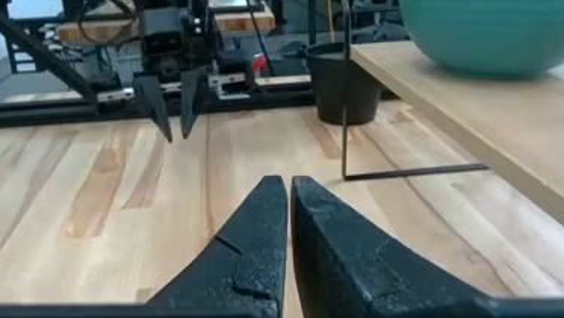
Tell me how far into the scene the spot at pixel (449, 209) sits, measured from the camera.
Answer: approx. 48.0 cm
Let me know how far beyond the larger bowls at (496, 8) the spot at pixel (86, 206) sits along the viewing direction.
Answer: approx. 18.9 cm
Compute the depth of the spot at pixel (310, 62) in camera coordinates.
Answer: approx. 68.8 cm
